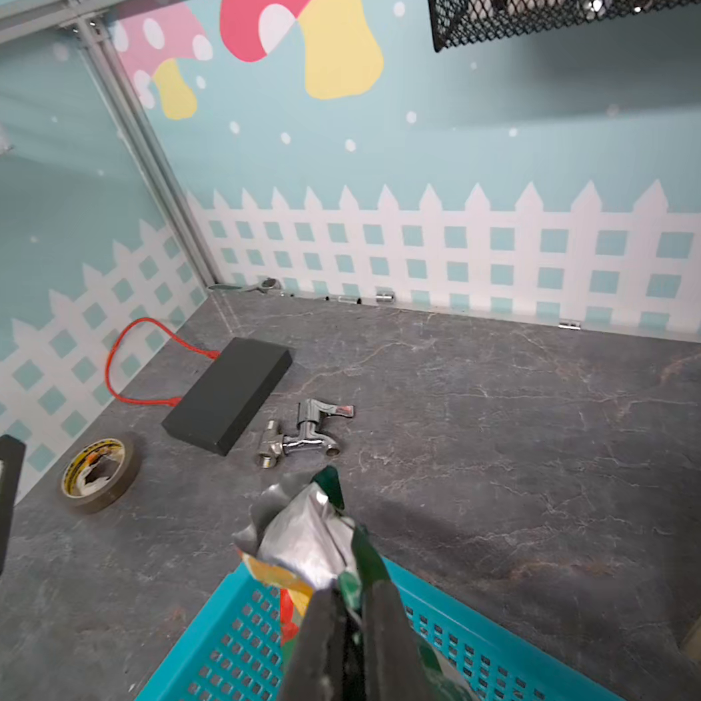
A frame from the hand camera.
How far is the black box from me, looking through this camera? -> approx. 55.9 centimeters
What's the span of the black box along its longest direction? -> approx. 16.4 centimeters
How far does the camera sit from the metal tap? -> approx. 51.1 centimeters
